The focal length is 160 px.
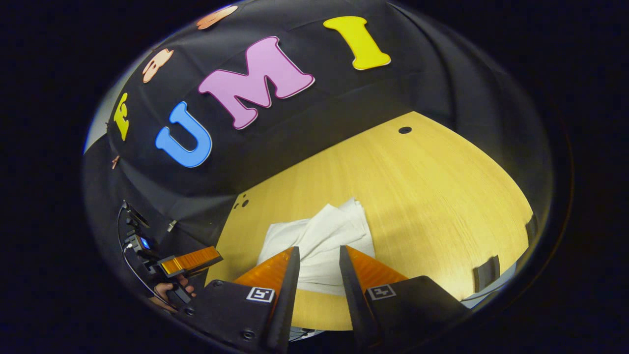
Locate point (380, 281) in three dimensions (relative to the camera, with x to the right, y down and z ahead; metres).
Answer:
(0.044, 0.078, 0.080)

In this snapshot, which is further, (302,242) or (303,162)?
(303,162)

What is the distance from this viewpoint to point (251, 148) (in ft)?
2.113

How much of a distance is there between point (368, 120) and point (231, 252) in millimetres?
911

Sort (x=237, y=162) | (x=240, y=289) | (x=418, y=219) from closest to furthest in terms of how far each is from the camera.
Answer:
(x=240, y=289), (x=418, y=219), (x=237, y=162)

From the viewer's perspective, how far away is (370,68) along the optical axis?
42.4 centimetres

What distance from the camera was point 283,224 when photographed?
17.60 inches

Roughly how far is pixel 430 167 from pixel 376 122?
39.0 centimetres

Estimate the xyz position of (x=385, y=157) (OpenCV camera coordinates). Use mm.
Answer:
(240, -92, 492)

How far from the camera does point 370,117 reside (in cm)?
61.2

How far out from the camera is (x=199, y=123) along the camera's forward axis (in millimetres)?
473

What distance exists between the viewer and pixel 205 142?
55.2 centimetres

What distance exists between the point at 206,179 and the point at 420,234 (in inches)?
37.13

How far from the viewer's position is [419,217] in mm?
279

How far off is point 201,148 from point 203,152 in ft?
0.088

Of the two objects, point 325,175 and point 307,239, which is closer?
point 307,239

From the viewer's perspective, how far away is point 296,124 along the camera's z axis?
1.975 feet

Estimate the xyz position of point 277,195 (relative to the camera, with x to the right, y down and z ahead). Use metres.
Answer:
(-0.170, 0.073, 0.693)

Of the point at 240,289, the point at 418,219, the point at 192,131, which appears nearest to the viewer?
the point at 240,289

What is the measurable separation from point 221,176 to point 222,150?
0.192 m

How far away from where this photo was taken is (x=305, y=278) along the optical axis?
1.000ft

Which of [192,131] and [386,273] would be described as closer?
[386,273]

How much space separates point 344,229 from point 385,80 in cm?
63.8
